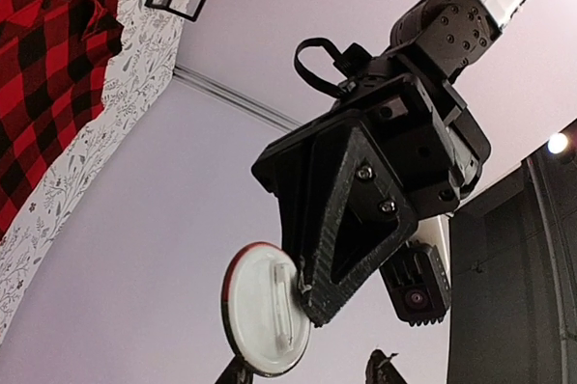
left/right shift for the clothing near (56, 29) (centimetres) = left by 27.4
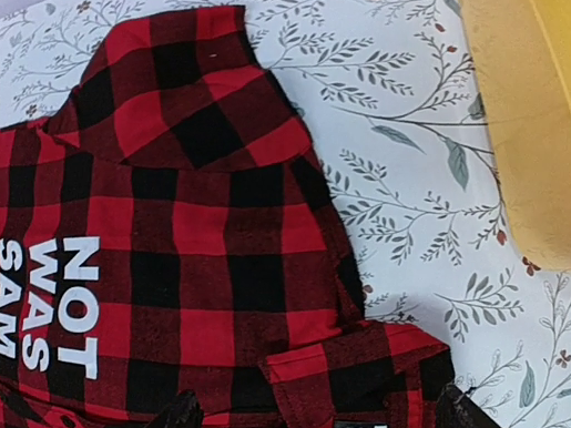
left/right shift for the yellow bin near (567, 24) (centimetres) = right by 24.2
